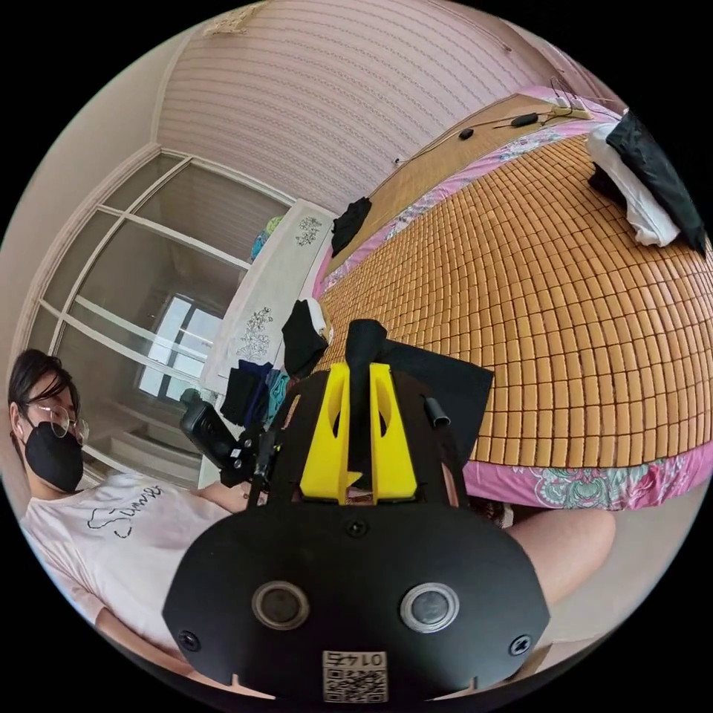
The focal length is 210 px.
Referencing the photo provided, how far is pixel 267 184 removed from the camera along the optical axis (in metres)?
1.587

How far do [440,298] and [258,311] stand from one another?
1.369 meters

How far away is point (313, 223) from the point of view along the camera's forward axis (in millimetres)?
1767

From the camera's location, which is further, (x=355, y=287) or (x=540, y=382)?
(x=355, y=287)

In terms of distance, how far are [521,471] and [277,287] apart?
1.770 metres

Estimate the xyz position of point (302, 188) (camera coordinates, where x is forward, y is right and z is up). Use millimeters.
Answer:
(1640, -568, 1787)

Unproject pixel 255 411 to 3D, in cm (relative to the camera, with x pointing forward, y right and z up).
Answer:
(99.8, -54.0, -24.6)

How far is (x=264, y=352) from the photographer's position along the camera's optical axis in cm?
144.7

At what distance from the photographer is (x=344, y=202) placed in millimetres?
1767

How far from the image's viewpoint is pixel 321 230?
5.892ft

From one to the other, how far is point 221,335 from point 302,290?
73.6 centimetres

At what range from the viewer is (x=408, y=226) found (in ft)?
2.721

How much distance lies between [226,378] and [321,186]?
1.971 m

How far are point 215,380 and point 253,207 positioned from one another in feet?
6.185

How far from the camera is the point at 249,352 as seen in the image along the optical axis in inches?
55.31

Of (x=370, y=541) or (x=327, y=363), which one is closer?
(x=370, y=541)

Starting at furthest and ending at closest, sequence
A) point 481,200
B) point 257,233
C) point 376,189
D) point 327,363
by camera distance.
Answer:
point 257,233 > point 376,189 > point 327,363 > point 481,200

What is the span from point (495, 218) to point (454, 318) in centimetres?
34.0

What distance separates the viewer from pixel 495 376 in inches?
13.60

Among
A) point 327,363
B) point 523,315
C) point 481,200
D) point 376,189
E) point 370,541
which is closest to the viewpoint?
point 370,541

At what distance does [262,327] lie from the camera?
1.460m

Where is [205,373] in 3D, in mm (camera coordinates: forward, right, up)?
(1261, -1096, -72)

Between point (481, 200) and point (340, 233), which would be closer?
point (481, 200)
